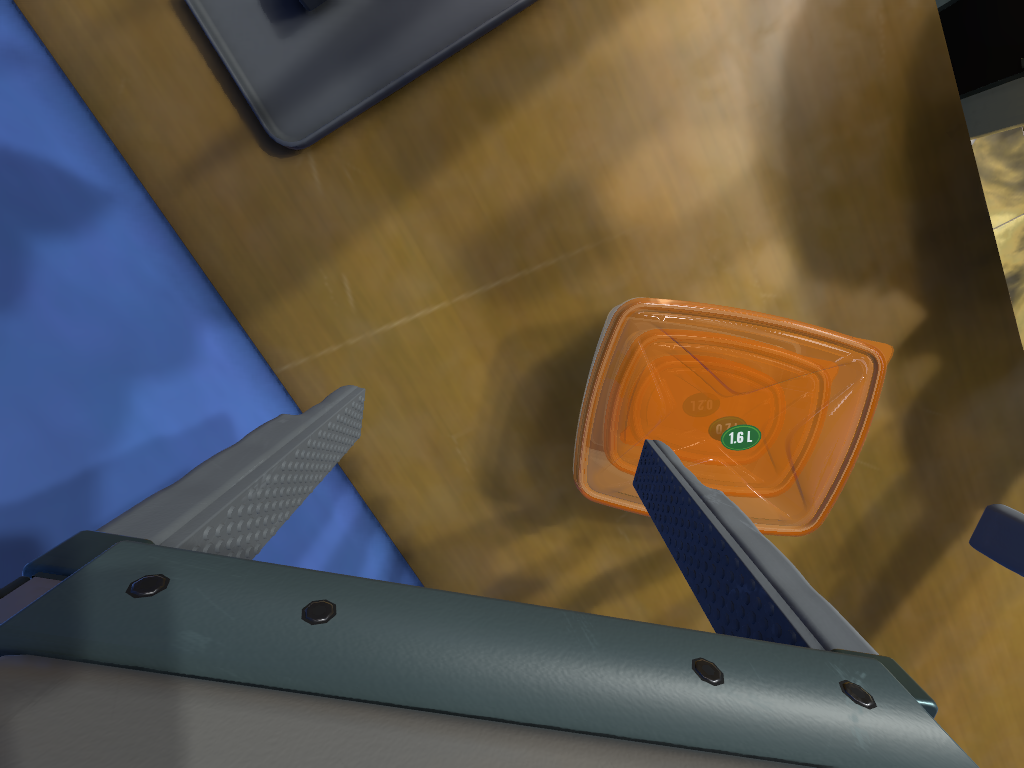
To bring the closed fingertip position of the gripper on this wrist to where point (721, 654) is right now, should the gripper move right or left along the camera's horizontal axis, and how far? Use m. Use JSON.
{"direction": "right", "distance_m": 0.038}

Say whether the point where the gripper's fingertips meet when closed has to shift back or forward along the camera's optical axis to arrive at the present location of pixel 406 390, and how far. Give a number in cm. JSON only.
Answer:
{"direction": "forward", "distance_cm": 17.2}

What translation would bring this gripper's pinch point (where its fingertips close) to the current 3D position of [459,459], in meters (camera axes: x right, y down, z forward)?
(-0.042, 0.042, 0.188)

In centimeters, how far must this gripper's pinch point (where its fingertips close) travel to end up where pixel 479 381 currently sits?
17.4

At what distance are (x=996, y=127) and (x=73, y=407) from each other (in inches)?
38.76

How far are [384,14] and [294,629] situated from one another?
0.381m

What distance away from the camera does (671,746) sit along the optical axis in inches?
2.26

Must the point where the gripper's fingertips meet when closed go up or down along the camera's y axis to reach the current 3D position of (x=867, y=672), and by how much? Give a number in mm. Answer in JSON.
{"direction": "down", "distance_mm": 23}

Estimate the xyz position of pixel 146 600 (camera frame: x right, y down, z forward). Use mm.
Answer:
(-50, 30, 61)

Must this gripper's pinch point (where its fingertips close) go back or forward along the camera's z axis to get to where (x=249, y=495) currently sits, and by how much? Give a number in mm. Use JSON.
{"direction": "back", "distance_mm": 96}

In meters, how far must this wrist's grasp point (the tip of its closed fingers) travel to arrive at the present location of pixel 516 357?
0.172

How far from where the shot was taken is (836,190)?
0.340 m

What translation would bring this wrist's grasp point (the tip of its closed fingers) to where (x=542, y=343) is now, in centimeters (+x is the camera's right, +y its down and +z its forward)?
(2.9, -5.8, 16.2)

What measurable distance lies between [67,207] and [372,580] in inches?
13.53

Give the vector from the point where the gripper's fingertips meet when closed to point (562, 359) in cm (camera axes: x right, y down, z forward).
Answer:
(4.6, -4.5, 16.6)

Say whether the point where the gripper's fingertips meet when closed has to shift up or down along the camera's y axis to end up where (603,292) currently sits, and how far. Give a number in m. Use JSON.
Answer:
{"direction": "up", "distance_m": 0.098}

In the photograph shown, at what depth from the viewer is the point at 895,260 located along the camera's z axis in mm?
353

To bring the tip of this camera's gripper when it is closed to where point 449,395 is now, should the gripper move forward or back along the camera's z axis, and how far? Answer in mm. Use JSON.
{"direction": "forward", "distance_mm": 173}

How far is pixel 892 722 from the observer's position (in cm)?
6.5

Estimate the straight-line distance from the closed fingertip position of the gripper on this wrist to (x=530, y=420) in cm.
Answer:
18.1
